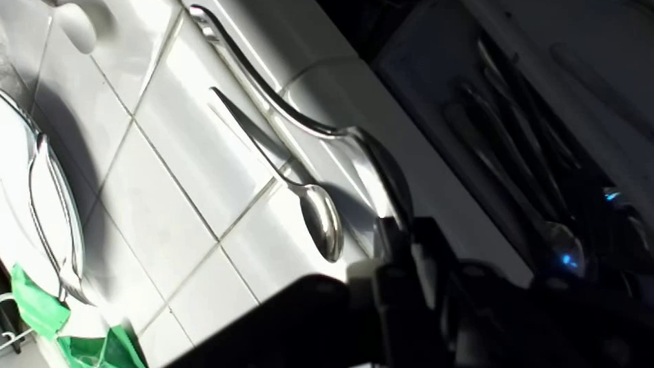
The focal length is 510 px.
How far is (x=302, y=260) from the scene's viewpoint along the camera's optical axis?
30.1 cm

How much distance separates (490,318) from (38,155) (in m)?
0.42

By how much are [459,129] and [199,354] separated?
0.33 meters

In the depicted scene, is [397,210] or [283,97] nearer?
[397,210]

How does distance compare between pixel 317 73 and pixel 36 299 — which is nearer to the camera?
pixel 317 73

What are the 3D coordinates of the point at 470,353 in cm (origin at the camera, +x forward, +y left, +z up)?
(11.3, -3.2, -3.8)

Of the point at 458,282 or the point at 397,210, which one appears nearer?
the point at 458,282

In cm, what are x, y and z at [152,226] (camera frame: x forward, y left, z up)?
(39.6, 13.7, -3.4)

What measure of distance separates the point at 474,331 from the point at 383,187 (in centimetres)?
6.9

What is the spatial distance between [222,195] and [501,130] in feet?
0.68

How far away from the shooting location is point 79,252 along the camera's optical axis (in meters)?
0.44

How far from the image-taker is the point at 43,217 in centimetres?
45.1

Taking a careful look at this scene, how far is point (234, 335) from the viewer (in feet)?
0.33

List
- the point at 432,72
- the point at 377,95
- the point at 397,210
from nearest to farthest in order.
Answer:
the point at 397,210 < the point at 377,95 < the point at 432,72

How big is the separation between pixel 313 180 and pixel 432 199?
0.07 m

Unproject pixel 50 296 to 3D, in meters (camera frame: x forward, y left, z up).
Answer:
(0.546, 0.302, -0.123)

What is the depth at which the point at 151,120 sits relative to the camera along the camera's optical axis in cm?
35.3

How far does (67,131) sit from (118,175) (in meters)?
0.08

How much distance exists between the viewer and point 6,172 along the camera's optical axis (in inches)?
20.04

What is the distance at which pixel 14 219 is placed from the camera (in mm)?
541

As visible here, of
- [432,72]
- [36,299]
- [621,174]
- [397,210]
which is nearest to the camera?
[397,210]

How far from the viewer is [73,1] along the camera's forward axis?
36.6 centimetres

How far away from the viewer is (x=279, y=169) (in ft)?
0.95
